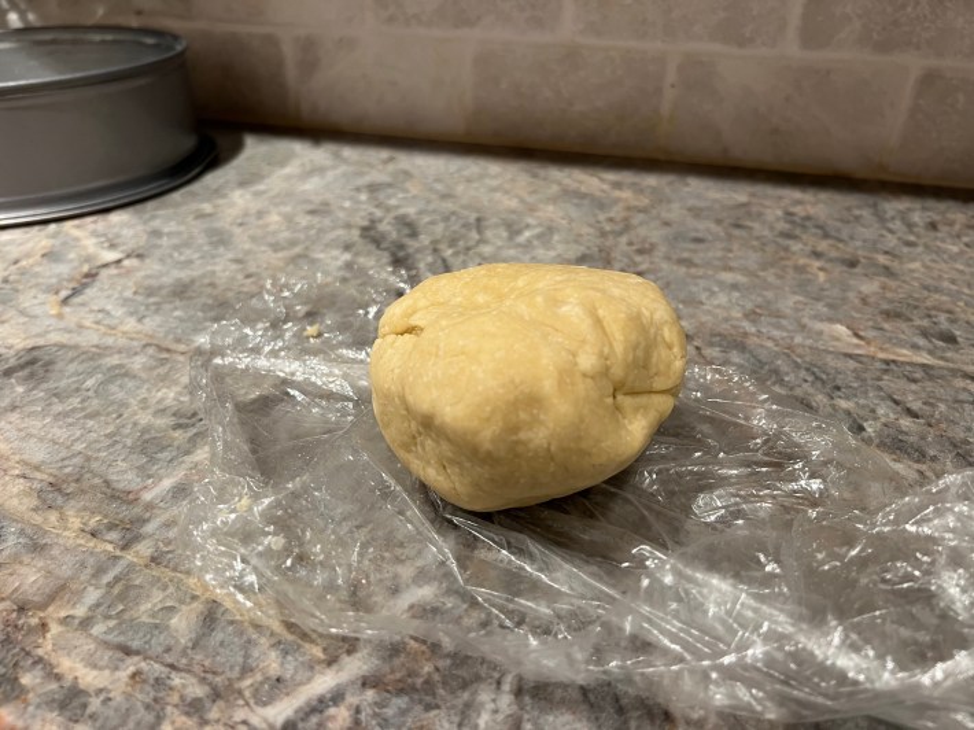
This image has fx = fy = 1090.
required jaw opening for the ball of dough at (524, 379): 10 centimeters
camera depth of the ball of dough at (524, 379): 34 centimeters
